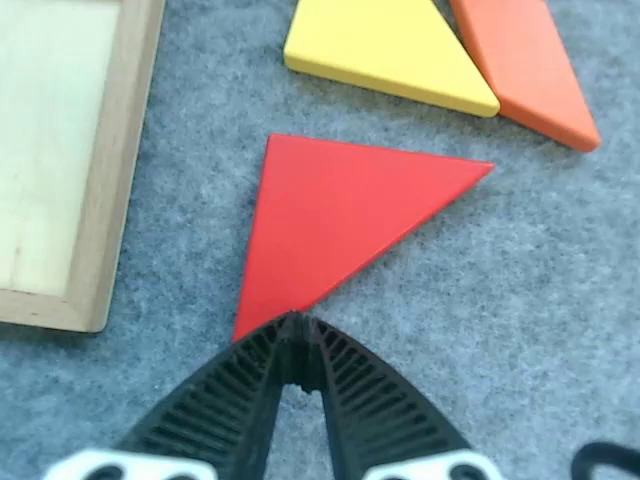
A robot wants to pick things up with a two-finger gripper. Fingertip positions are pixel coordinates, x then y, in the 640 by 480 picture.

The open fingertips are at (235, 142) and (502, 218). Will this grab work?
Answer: Yes

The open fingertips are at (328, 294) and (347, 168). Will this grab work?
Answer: No

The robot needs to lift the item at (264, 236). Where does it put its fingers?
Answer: [[221, 171], [428, 280]]

